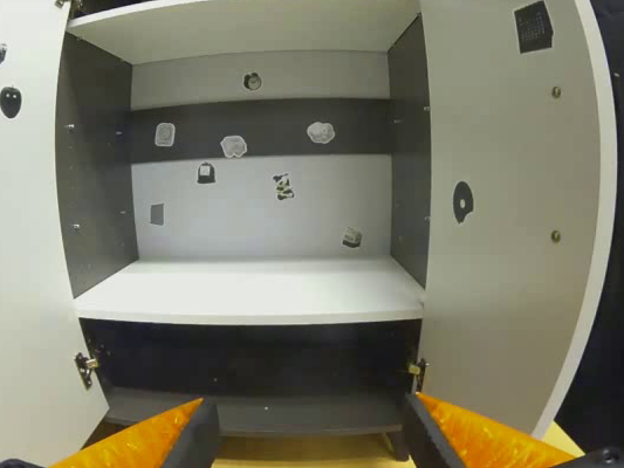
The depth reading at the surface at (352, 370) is 55 cm.
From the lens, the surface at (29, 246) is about 31 cm away.
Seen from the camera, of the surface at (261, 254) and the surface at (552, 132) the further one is the surface at (261, 254).
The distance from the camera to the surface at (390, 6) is 37 cm.
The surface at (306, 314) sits 39 cm from the camera.
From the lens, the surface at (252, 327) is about 63 cm away.
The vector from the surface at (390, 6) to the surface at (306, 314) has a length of 43 cm.
